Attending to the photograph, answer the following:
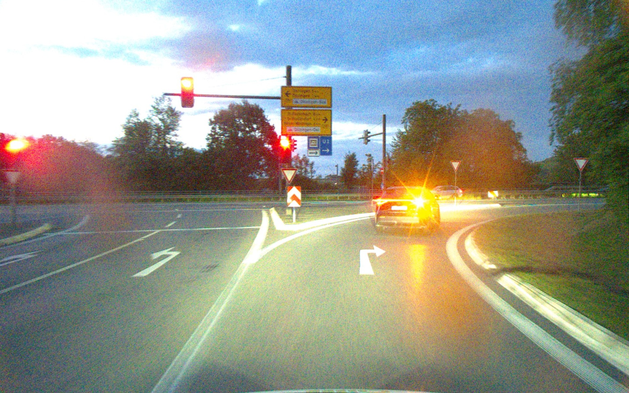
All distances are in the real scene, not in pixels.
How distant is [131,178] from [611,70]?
181 ft

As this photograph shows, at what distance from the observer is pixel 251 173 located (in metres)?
64.9

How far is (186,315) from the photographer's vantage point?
6590mm

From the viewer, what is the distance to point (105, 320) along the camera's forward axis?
21.1 ft

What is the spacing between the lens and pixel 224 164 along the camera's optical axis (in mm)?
62050

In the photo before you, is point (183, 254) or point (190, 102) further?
point (190, 102)

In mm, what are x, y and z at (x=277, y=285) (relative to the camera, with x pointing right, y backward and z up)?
(-677, -8613, -1435)

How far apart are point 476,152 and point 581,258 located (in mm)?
63326

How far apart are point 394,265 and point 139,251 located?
689 cm

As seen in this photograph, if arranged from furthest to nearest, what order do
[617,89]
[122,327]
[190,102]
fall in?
[190,102], [617,89], [122,327]

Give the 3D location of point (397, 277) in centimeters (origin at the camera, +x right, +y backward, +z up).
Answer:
(143, -966, -146)

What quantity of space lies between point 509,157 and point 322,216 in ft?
189

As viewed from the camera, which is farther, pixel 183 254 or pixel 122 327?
pixel 183 254

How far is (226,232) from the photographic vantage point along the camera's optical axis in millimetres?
18529

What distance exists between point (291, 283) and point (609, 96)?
908 centimetres

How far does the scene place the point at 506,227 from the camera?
19758 mm

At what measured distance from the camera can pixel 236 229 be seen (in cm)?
2002

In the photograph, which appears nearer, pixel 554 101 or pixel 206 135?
pixel 554 101

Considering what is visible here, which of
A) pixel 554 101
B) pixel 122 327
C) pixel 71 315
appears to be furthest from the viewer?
pixel 554 101

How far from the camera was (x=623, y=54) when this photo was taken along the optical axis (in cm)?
1338

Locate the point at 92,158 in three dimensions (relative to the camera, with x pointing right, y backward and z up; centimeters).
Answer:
(-2573, -6001, 376)

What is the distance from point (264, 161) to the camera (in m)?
63.3

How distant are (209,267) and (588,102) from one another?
1029 centimetres
